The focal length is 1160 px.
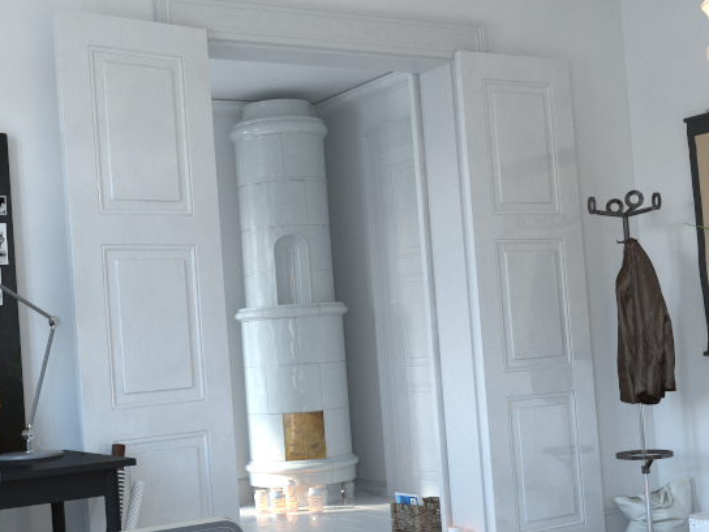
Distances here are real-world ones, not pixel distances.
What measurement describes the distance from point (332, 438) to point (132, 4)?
153 inches

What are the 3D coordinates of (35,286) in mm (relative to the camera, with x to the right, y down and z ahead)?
(-1171, 74, 4182)

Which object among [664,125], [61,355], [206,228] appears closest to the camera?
[61,355]

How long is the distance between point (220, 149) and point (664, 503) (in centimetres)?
401

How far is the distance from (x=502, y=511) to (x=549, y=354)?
77 cm

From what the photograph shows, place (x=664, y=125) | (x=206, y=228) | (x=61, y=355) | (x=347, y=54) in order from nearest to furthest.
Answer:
(x=61, y=355) → (x=206, y=228) → (x=347, y=54) → (x=664, y=125)

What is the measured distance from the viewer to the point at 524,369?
534 cm

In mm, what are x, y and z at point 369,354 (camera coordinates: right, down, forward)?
(103, 619, 8124)

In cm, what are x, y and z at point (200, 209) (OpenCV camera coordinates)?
(-60, -22, 449)

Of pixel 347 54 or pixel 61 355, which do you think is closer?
pixel 61 355

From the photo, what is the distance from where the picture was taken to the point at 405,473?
303 inches

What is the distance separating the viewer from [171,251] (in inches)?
173

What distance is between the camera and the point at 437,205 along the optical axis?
18.0ft

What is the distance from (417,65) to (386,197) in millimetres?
2480

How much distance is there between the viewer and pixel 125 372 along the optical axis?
4188mm

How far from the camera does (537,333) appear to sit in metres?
5.40

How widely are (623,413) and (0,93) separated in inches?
132

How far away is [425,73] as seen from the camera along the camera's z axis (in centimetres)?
553

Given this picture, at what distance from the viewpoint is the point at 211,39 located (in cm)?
469

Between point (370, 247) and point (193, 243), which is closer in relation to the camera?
point (193, 243)

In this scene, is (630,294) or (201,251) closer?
(201,251)

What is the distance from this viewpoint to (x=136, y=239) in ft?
14.0

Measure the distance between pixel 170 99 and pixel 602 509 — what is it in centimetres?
282
